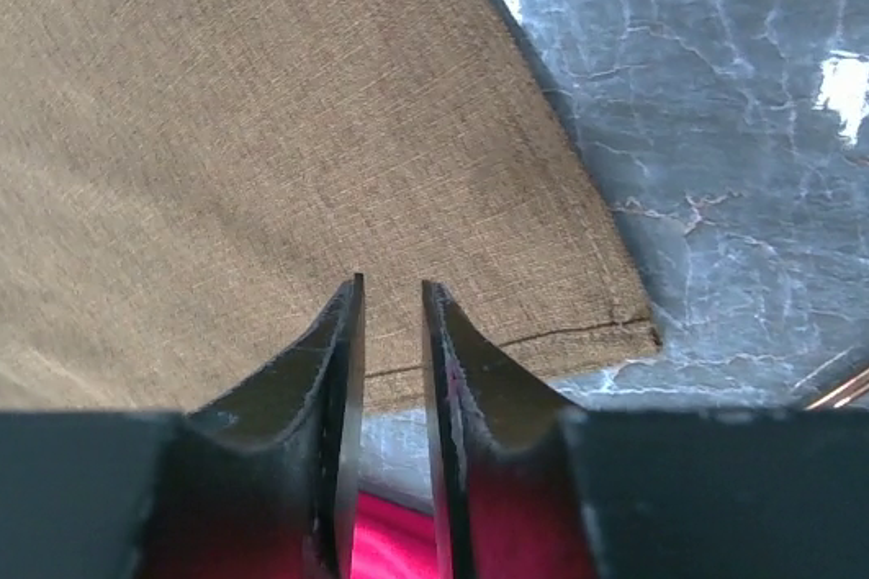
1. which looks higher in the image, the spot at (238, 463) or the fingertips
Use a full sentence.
In the image, the fingertips appear higher than the spot at (238, 463).
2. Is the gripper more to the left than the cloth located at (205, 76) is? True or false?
False.
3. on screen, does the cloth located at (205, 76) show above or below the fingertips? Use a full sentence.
The cloth located at (205, 76) appears above the fingertips in the image.
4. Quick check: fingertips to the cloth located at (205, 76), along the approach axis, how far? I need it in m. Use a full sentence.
For the fingertips to be even with the cloth located at (205, 76), the arm must advance 0.086 meters.
